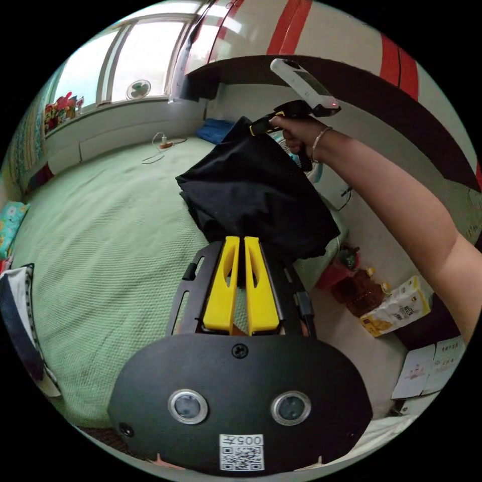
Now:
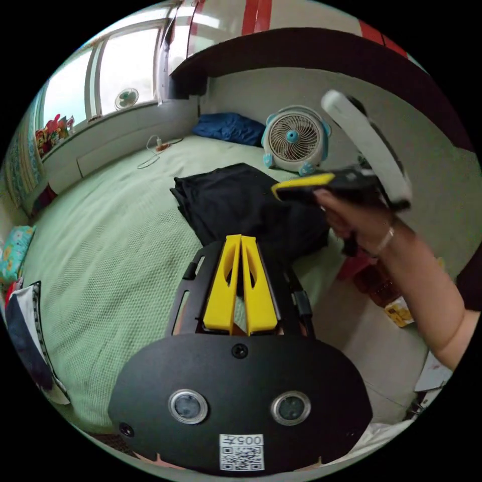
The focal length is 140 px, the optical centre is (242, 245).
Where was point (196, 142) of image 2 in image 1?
[200, 146]
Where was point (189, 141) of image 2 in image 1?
[193, 143]
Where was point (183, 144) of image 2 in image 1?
[187, 146]
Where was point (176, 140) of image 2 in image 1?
[180, 140]
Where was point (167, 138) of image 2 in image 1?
[171, 136]
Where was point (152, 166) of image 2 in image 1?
[157, 164]
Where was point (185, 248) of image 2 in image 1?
[195, 247]
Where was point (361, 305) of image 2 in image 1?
[338, 315]
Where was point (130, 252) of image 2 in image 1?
[140, 245]
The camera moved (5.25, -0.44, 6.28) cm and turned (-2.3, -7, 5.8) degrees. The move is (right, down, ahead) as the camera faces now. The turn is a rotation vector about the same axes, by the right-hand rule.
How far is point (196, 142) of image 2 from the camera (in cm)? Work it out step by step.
Match in image 1: (200, 146)
Lens distortion: too large to triangulate
Depth by eye: about 91.0 cm
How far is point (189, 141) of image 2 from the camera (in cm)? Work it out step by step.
Match in image 1: (193, 143)
Lens distortion: too large to triangulate
Depth by eye: about 96.2 cm
